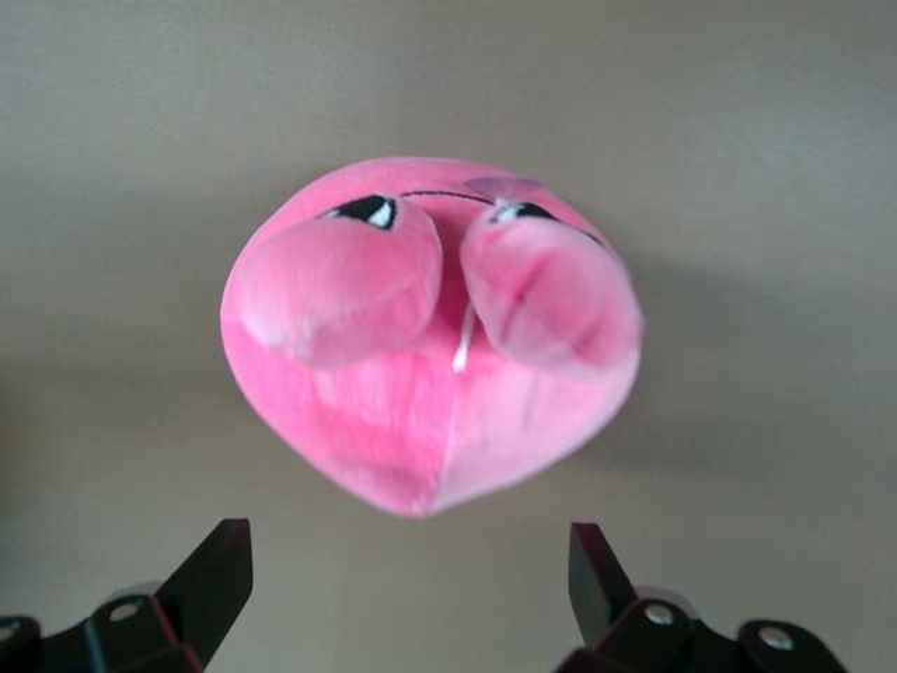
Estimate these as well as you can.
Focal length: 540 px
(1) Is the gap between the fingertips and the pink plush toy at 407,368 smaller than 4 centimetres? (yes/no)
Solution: no
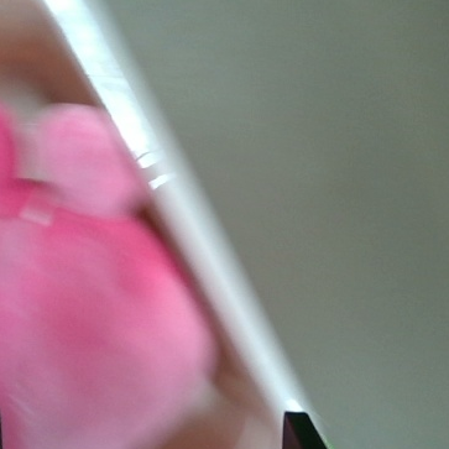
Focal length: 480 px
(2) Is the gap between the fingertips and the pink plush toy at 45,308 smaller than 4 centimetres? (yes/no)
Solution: no
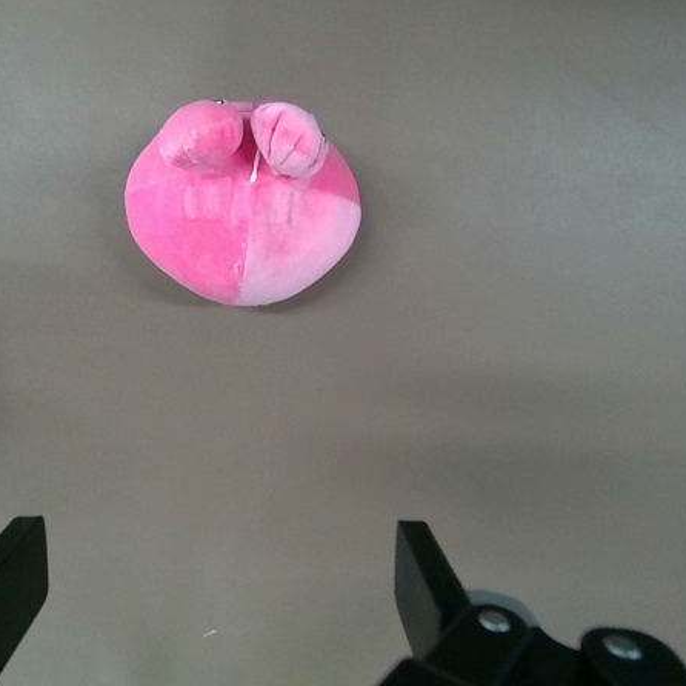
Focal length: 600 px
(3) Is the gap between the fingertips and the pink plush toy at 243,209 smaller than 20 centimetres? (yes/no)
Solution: no
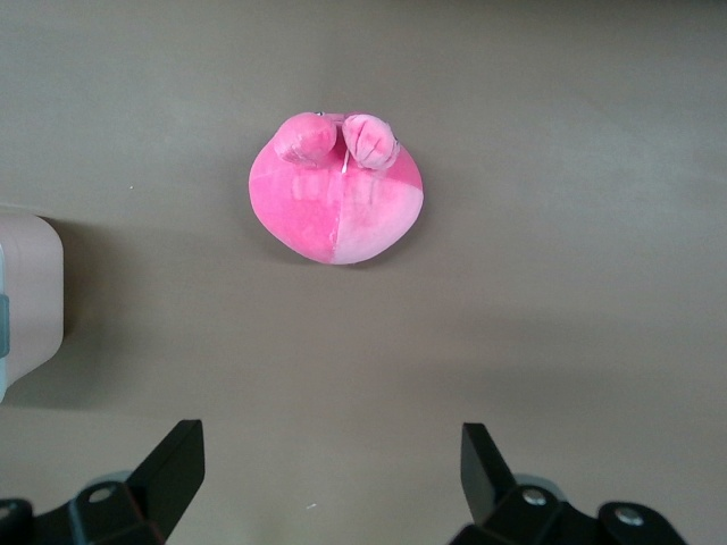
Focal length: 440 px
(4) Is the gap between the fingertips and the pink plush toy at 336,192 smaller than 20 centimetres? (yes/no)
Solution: no
